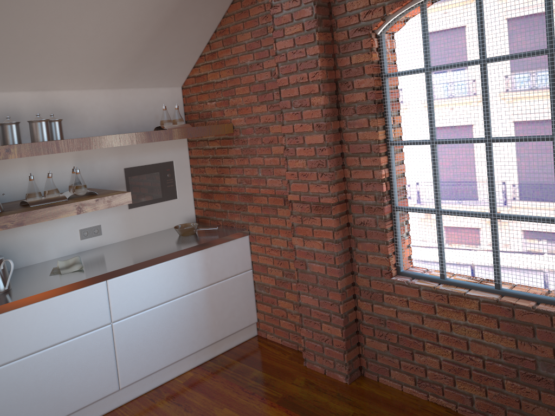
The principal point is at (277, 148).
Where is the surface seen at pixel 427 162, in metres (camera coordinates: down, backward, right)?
(0.19, -6.16, 1.94)

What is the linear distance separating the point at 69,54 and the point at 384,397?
2970mm

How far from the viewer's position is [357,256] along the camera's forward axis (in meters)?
3.02

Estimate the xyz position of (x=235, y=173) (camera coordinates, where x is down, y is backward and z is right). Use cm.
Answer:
(20, -380, -33)

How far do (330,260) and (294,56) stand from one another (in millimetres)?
1311

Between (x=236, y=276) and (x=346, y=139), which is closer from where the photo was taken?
(x=346, y=139)

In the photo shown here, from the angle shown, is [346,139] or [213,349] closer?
[346,139]

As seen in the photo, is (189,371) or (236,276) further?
(236,276)

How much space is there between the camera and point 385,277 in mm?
2886

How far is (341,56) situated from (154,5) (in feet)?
4.36

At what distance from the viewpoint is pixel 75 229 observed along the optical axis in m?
3.53

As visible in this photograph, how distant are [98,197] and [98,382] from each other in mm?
1123

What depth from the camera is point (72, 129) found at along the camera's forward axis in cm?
353

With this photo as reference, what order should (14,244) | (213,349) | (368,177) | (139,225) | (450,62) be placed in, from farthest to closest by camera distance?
(450,62) → (139,225) → (213,349) → (14,244) → (368,177)

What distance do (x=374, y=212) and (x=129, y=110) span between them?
2142 mm

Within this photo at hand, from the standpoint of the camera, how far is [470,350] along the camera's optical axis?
2.54 metres

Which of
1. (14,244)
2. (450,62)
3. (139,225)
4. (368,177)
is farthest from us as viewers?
(450,62)

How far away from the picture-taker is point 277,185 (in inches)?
137

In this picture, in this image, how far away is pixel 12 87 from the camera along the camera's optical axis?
3.22 m

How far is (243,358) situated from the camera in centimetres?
348

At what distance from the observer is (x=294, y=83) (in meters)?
3.06

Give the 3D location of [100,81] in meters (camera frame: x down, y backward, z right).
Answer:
(-0.50, -3.61, -1.34)

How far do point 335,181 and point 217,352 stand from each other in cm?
164
